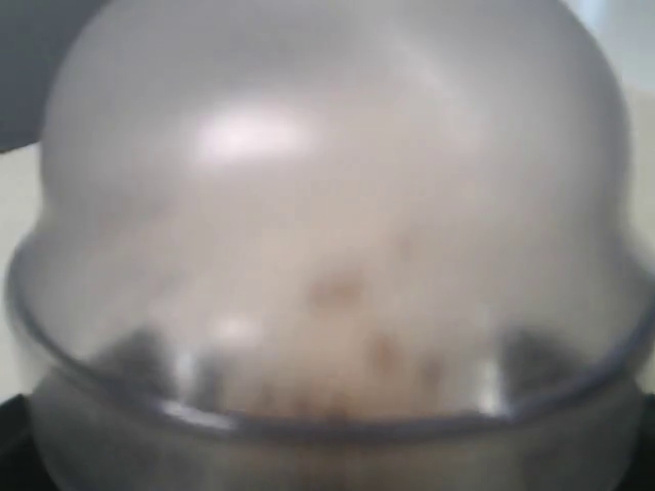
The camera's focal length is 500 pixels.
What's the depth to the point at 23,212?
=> 437 mm
